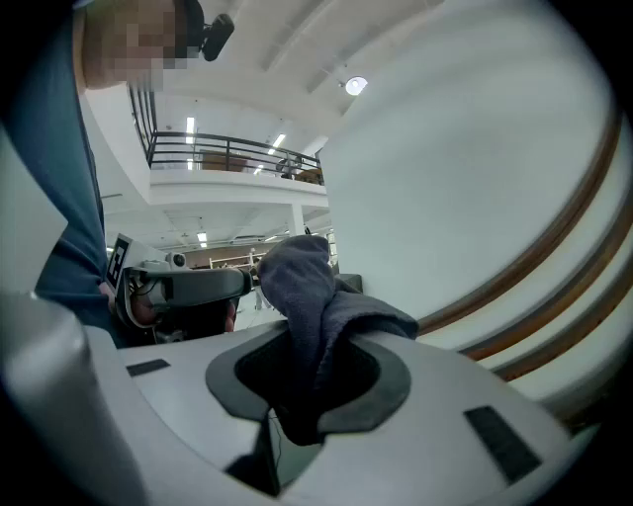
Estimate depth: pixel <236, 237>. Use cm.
About 442.8 cm

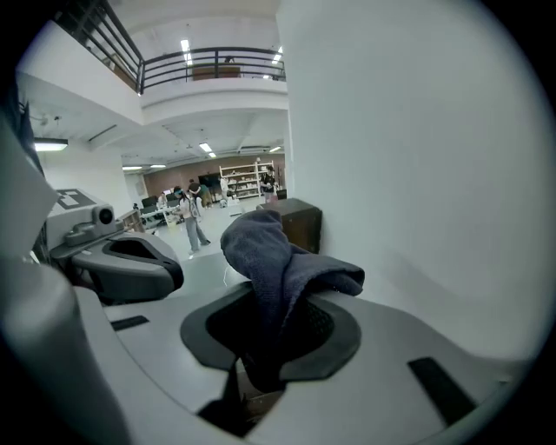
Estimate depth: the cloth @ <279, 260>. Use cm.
About 9.8 cm

